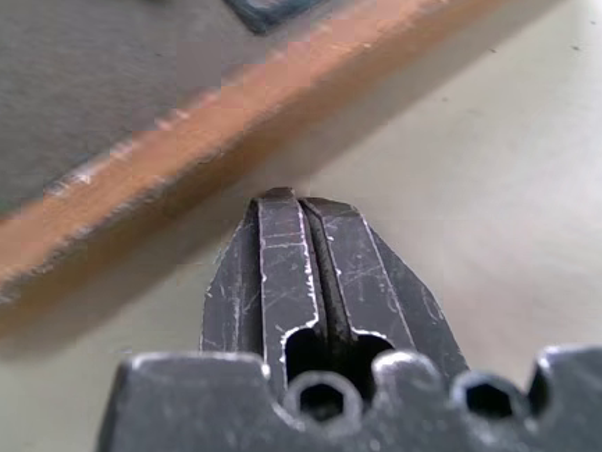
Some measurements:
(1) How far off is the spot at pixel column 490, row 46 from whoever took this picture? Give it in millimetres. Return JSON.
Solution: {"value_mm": 124}
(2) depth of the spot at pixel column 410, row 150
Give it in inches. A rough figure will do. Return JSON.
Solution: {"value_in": 5}
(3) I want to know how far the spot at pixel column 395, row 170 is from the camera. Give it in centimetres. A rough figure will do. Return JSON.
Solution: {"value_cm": 11}
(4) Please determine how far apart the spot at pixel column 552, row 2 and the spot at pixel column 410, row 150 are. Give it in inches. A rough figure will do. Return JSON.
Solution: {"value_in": 2}
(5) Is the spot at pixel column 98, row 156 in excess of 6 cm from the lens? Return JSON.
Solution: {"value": true}
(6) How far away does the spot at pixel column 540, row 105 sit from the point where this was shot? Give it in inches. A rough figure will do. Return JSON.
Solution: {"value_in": 5}
